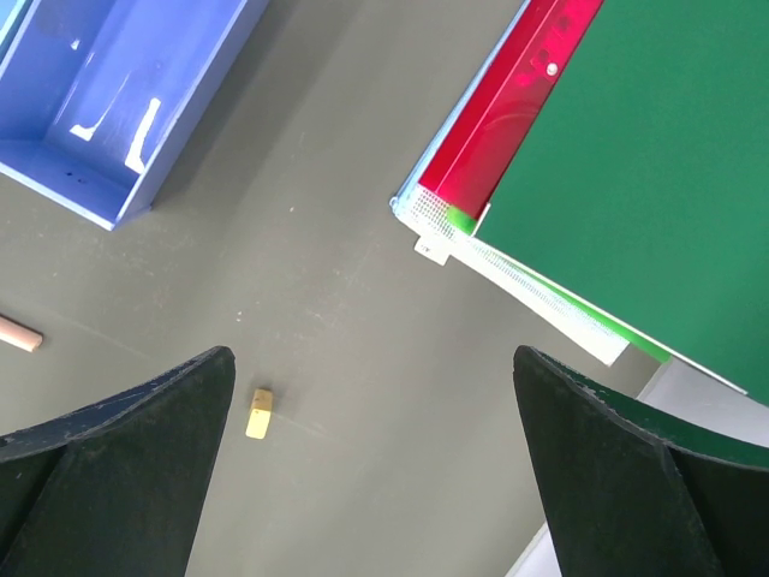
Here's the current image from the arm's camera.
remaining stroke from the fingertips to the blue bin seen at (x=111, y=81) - 199mm
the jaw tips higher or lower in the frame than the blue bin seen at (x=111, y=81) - Lower
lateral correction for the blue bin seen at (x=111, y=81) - Left
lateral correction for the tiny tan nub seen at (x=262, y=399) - Left
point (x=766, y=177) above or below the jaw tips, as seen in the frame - Above
